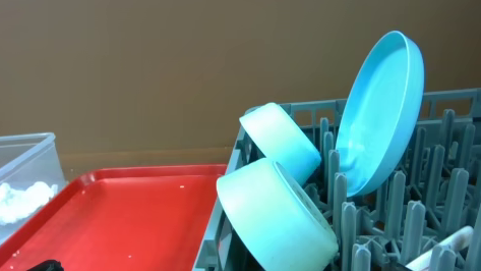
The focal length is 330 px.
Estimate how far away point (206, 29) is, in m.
0.58
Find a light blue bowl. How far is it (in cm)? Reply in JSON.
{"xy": [383, 102], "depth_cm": 39.1}
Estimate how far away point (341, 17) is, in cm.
53.1
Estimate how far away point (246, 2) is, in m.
0.55
